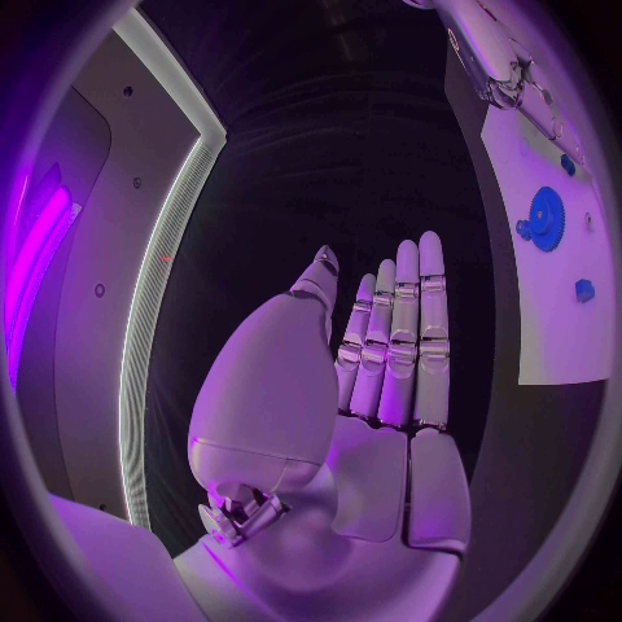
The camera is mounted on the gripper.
Operator: What's the distance to the spot at (192, 185) from the camera position?
Robot: ~109.3 cm.
Operator: Give the depth of the spot at (331, 176) relative to the camera.
Robot: ~75.3 cm.
Operator: Quick one: the spot at (188, 224) or the spot at (398, 140), which is farther out from the camera?
Robot: The spot at (188, 224).
Operator: Please report the distance between the lens and the spot at (200, 368).
Robot: ~81.7 cm.
Operator: Find the depth of the spot at (213, 342).
Robot: ~81.1 cm.
Operator: What depth would a depth sensor at the camera report for the spot at (373, 252)?
Robot: ~62.2 cm.
Operator: Tell me how far it is between the spot at (213, 342) and the spot at (192, 185).
Robot: ~108.1 cm.
Operator: What's the as-the-crow-flies distance from the spot at (398, 140) to the spot at (331, 176)?
Robot: ~39.4 cm.
